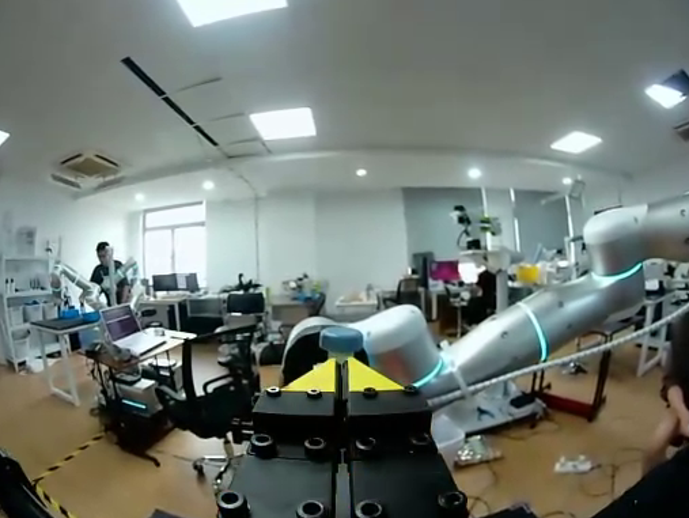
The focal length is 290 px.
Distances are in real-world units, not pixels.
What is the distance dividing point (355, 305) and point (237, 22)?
292.7cm

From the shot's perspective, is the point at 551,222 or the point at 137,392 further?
the point at 551,222

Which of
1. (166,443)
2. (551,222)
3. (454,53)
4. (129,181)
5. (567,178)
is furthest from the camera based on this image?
(551,222)

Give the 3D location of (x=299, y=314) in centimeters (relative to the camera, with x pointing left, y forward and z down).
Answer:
(53.8, 341.1, 67.3)

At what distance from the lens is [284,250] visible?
483.6cm

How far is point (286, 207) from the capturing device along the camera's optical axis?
4899mm

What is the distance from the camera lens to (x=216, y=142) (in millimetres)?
2843

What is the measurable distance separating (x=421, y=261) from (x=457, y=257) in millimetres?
780

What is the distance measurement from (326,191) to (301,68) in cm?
321.2

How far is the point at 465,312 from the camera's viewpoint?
13.825 ft

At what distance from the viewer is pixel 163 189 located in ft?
12.493

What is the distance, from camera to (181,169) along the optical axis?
3.280 m

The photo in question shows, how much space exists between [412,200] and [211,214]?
3704 millimetres

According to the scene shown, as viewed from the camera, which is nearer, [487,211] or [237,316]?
[237,316]

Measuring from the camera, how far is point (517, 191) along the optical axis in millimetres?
5242

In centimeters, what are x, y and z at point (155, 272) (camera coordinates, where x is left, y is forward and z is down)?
(376.3, 487.6, 28.9)

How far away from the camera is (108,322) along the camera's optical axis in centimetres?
133.4

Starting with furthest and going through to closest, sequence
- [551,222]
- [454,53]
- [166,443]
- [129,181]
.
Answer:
1. [551,222]
2. [129,181]
3. [454,53]
4. [166,443]

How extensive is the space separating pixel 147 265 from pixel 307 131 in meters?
4.427

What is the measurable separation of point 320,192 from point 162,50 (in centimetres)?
384.1

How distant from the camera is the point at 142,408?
1.598m

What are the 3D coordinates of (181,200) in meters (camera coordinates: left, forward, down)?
(3.007, 4.648, -1.070)

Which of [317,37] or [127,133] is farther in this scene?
[127,133]
